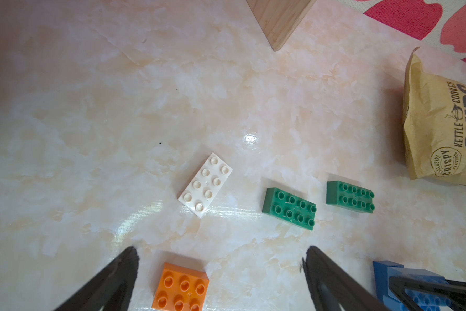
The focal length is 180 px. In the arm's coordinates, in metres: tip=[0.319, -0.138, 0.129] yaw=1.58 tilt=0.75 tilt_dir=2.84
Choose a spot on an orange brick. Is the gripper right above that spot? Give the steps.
Orange brick: pixel (181, 289)
Going straight down, the gripper lands at: (195, 225)
Error right in the picture: about -0.014 m
Error up in the picture: about -0.052 m
Picture right, in the arm's axes = (cos(yaw), sin(yaw)) = (cos(1.58), sin(1.58)) = (-0.009, 1.000)
Picture up, in the arm's axes = (-sin(yaw), cos(yaw)) = (-1.000, -0.009)
Move = error right * picture right + error up * picture up = -0.014 * (-0.009, 1.000) + (-0.052) * (-1.000, -0.009) = (0.052, -0.014) m
New position = tip + move = (0.319, -0.138) + (0.052, -0.014) = (0.371, -0.152) m
Length of the move = sqrt(0.052^2 + (-0.014)^2) = 0.054 m
Lined up (within 0.02 m)? 0.054 >= 0.02, so no
